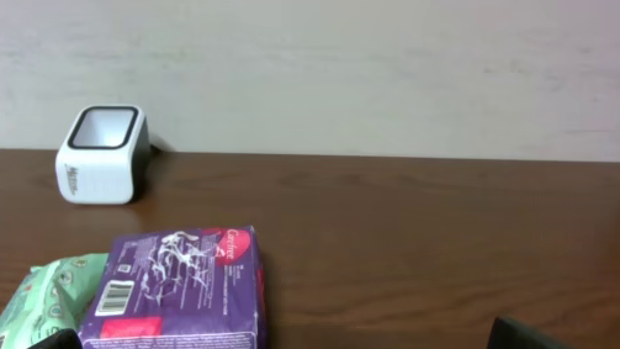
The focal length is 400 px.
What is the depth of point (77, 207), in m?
0.47
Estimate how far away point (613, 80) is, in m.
0.54
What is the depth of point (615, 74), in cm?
53.6
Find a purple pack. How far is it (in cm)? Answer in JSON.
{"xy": [173, 326], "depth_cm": 24.6}
